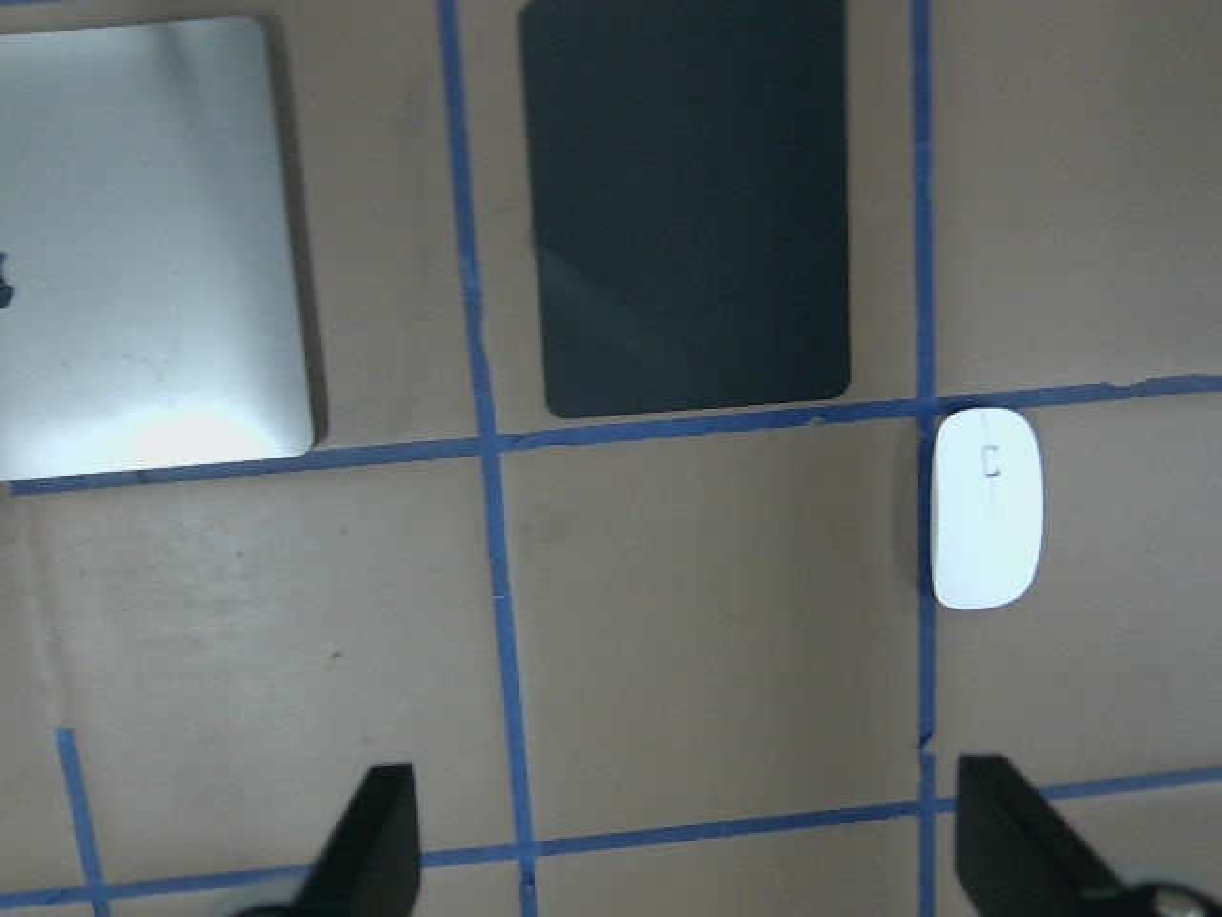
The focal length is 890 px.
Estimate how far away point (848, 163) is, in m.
0.46
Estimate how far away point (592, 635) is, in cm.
49.9
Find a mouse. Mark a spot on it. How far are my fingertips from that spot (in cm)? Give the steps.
Where the fingertips would meet: pixel (680, 778), depth ≈ 16.0 cm
Mouse: pixel (984, 507), depth ≈ 48.8 cm
Forward = object depth - fingertip depth = 48.8 - 16.0 = 32.8 cm
Right of the fingertips ≈ 19.1 cm
Down from the fingertips ≈ -3.1 cm
Distance = sqrt(forward^2 + right^2 + down^2) = sqrt(32.8^2 + 19.1^2 + (-3.1)^2) = 38.1 cm
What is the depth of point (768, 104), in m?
0.45
